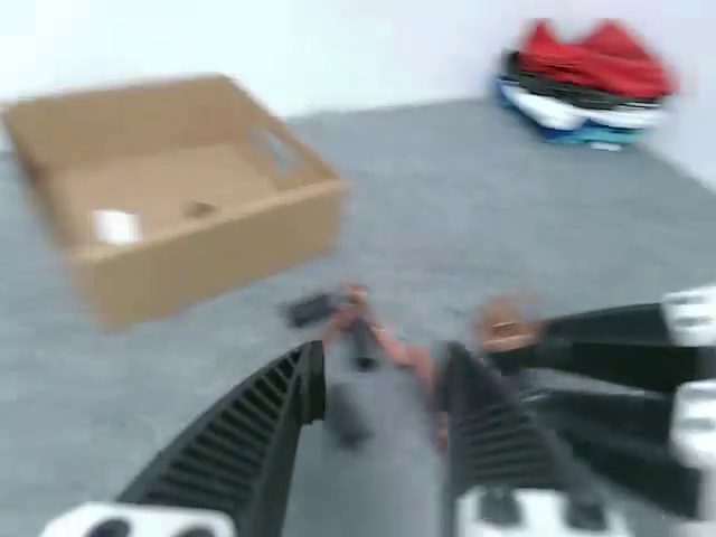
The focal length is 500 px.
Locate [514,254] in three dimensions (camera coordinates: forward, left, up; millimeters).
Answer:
(457, -143, 13)

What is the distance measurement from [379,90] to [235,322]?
1.291 feet

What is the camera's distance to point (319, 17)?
1.714 ft

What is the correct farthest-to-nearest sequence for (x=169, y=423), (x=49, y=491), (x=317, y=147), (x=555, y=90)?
(x=555, y=90) → (x=317, y=147) → (x=169, y=423) → (x=49, y=491)

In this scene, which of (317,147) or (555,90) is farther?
(555,90)

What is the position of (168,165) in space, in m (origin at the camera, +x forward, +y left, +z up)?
(0.457, 0.169, 0.093)

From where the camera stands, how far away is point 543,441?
0.09m

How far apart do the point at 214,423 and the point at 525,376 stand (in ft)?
0.36

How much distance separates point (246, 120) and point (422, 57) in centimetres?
27.9

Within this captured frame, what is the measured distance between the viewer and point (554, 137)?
0.65 meters

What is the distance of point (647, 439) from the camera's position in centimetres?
13.3

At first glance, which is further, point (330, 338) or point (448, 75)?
point (448, 75)

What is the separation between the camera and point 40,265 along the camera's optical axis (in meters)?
0.35

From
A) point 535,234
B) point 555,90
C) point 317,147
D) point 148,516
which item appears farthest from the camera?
point 555,90

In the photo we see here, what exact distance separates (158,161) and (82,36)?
11.5 cm

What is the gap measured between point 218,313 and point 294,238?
7.6 cm

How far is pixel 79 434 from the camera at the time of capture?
10.79 inches

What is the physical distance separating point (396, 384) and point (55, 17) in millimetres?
392

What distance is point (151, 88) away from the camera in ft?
1.40

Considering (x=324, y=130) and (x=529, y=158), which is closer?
(x=324, y=130)

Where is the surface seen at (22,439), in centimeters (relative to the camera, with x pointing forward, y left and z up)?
(26.7, 17.6, -9.0)

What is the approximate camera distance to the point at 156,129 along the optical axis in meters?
0.45

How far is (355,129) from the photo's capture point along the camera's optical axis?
0.58 m
